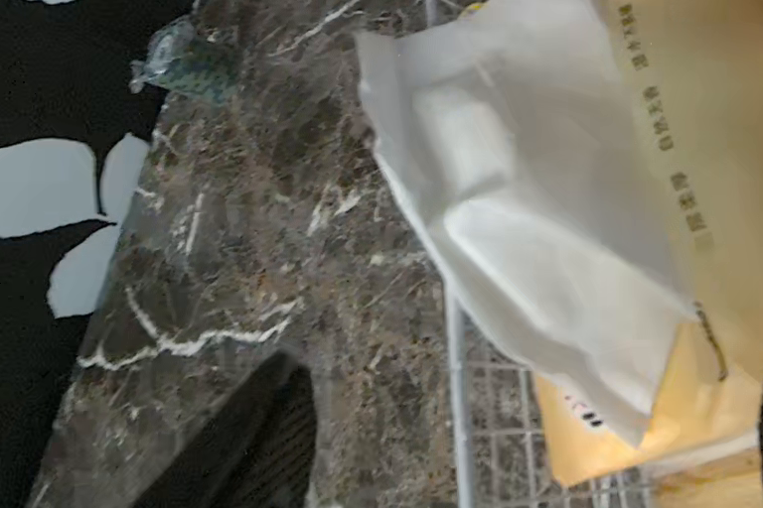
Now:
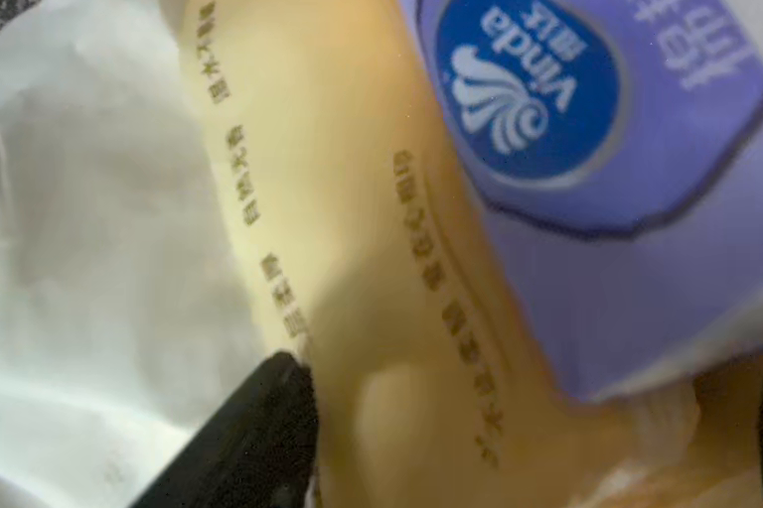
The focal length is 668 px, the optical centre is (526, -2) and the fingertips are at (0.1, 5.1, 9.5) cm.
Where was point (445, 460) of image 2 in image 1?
out of view
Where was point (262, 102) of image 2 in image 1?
[678, 72]
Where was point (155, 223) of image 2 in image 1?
[596, 140]
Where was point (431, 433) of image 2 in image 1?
out of view
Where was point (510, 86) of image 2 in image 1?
out of view
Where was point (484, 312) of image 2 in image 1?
out of view
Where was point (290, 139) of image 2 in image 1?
[704, 98]
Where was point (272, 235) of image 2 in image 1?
[684, 160]
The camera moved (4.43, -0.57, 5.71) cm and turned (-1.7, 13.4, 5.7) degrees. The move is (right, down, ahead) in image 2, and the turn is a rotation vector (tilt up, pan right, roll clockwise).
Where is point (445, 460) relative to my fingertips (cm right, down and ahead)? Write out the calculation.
In image 1: out of view, so can't triangulate
Estimated depth ≈ 8.1 cm
Right of the camera ≈ -1.0 cm
Down from the camera ≈ 5.2 cm
Offset = (right, down, depth) − fingertips = (-1.0, 5.2, 8.1) − (0.1, 5.1, 9.5) = (-1.1, 0.1, -1.4) cm
Would closing now pinch that exact spot? yes
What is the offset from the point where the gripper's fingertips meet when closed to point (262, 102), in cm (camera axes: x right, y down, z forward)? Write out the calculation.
In image 1: (678, 72)
Lens distortion: small
Corrected for the turn = (678, 72) rotated by (1.7, -13.4, -5.7) degrees = (525, 43)
Parallax in x = 525 − 262 = 263 px
Pixels from centre = 525 − 526 = -1 px
Depth = (focal length × move right − pixels from centre × move ahead) / parallax = (668 × 4.43 − (-1) × 5.71) / 263 = (2959.24 − (-5.71)) / 263 = 2964.95 / 263 = 11.3 cm
Right of the camera ≈ -4.5 cm
Down from the camera ≈ 1.6 cm
Offset = (right, down, depth) − fingertips = (-4.5, 1.6, 11.3) − (0.1, 5.1, 9.5) = (-4.6, -3.5, 1.8) cm
Would closing now pinch that exact spot? no
